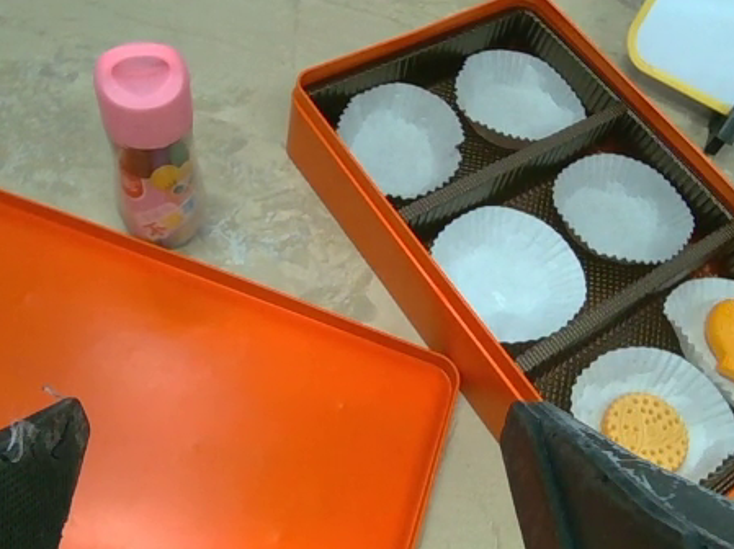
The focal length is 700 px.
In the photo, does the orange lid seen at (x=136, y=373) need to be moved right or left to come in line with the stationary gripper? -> right
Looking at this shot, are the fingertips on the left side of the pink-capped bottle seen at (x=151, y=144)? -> no
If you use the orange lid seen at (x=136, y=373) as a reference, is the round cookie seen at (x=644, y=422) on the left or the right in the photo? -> right
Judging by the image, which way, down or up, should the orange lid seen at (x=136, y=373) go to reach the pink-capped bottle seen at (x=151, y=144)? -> up
